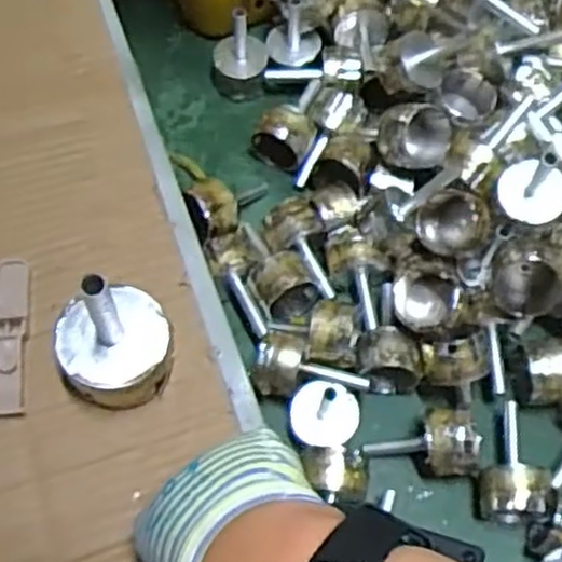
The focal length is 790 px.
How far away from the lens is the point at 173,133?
92.8 cm

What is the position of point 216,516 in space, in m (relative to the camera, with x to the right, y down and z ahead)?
(-0.026, 0.093, 0.308)

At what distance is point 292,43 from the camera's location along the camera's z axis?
90.8 centimetres

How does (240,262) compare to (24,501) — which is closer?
(24,501)

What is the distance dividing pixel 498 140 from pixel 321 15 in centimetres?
25.8

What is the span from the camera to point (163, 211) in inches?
20.45

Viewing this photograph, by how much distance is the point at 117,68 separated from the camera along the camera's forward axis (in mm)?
556

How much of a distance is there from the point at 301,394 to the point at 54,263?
0.307m

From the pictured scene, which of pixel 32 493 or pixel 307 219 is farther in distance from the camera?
pixel 307 219

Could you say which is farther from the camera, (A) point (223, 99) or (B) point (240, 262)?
(A) point (223, 99)

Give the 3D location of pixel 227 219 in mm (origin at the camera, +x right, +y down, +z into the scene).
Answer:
(-55, -62, 806)

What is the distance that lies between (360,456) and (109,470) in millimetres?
307

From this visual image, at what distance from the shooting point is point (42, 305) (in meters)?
0.485

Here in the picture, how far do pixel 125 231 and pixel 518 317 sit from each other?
0.391m

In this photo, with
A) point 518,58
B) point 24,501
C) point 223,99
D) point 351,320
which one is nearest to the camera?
point 24,501

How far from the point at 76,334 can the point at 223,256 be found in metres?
0.344

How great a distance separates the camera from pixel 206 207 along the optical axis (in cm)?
78.8

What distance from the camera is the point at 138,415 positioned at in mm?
464

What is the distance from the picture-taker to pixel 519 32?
82.7 cm

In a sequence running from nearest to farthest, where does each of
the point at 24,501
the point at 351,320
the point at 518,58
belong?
the point at 24,501, the point at 351,320, the point at 518,58

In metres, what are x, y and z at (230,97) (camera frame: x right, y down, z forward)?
(-0.060, -0.215, 0.938)

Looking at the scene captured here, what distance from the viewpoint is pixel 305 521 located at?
0.294 meters

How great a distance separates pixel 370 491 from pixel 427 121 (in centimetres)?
37.7
